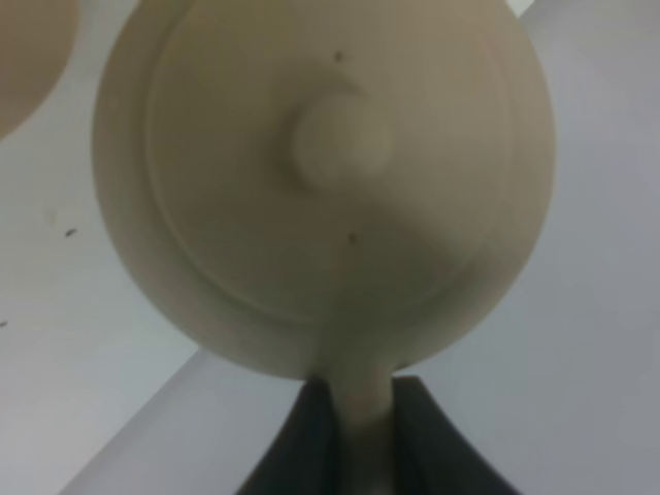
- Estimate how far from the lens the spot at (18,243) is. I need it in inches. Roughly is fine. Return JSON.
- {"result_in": 11}
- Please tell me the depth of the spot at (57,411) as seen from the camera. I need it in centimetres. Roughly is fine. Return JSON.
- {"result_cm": 45}
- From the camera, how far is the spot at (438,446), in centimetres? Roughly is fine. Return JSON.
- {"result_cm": 9}
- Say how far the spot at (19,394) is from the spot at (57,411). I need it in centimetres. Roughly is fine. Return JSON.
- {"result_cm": 7}
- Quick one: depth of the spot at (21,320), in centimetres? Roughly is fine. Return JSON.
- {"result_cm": 32}
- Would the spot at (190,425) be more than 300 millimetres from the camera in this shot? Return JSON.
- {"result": true}
